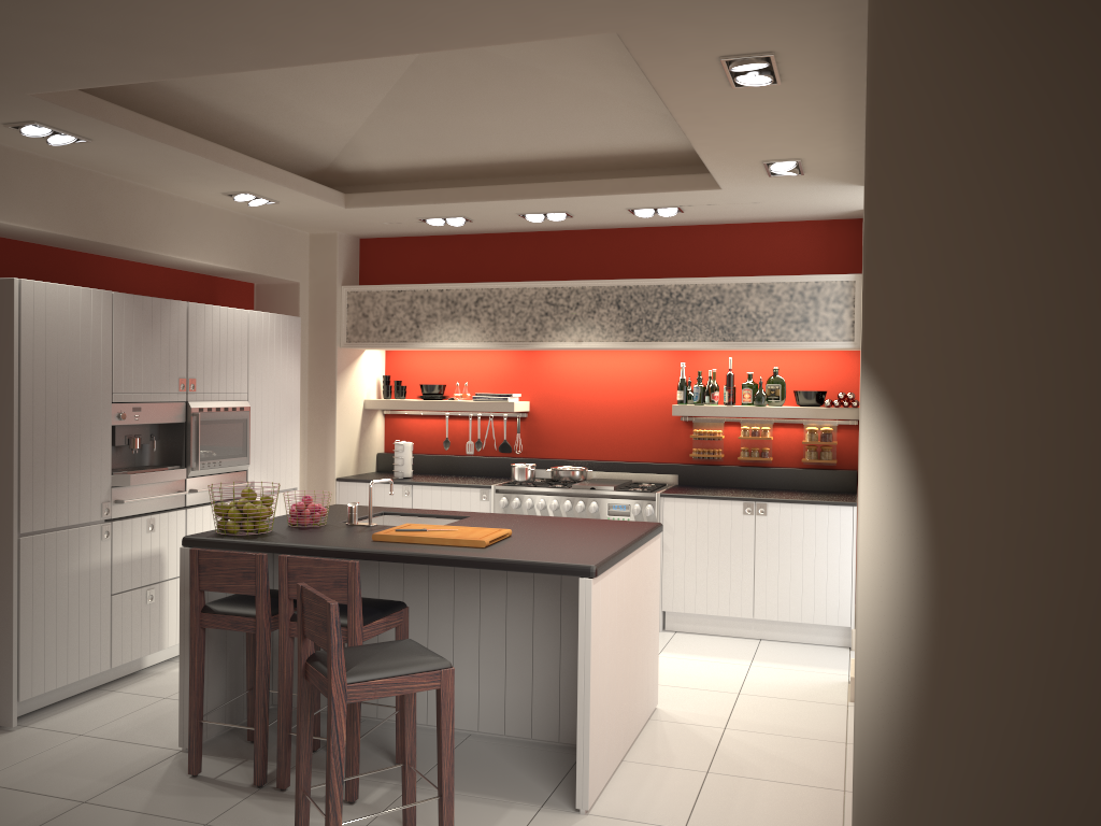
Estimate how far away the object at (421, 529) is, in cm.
458.4
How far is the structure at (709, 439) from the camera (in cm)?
754.0
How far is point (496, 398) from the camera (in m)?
7.937
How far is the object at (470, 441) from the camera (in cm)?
824.5
